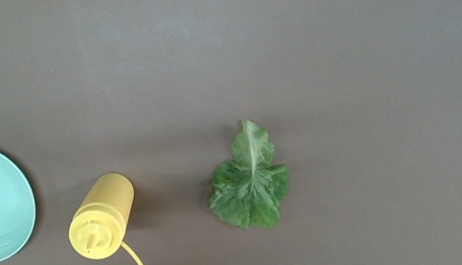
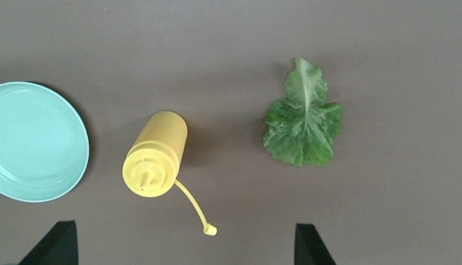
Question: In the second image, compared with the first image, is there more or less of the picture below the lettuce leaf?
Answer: More.

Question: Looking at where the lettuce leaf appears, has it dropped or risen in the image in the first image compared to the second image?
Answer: Dropped.

